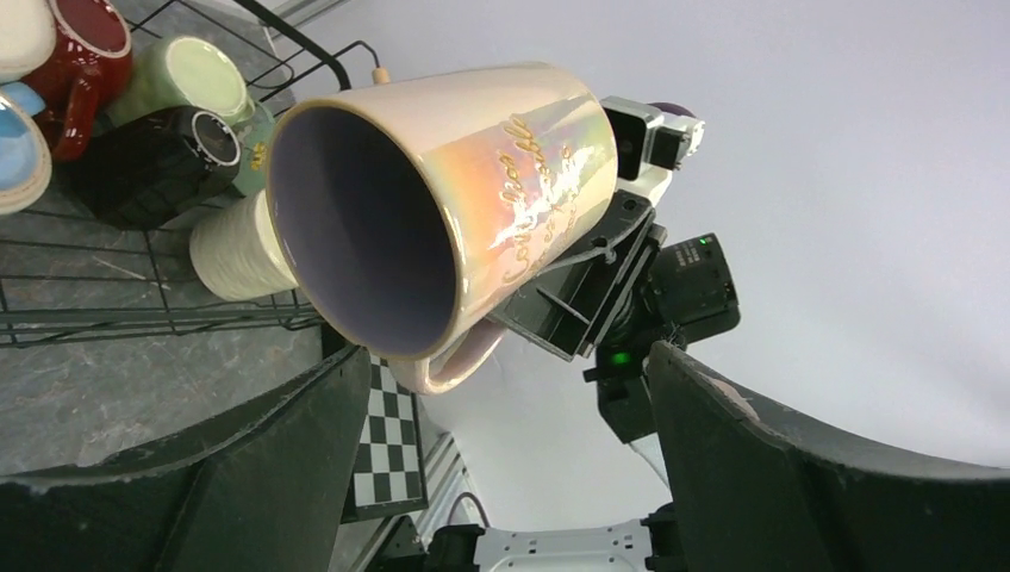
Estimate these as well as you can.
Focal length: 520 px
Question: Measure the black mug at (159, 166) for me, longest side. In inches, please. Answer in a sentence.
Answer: The longest side of the black mug at (159, 166) is approximately 5.2 inches.

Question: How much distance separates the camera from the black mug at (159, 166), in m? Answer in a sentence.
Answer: From the viewpoint of this photo, the black mug at (159, 166) is 0.398 metres away.

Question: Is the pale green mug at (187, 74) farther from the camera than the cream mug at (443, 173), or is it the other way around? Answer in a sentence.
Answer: Of the pale green mug at (187, 74) and the cream mug at (443, 173), the one with the larger depth is the pale green mug.

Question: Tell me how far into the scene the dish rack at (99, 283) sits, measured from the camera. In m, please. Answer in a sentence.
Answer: From the viewpoint of this photo, the dish rack at (99, 283) is 0.427 metres away.

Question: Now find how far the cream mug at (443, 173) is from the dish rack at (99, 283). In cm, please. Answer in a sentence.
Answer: Going straight from the dish rack at (99, 283) to the cream mug at (443, 173) covers 44.1 centimetres.

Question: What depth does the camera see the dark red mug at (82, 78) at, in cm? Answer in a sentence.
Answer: The dark red mug at (82, 78) sits 37.3 centimetres from the camera.

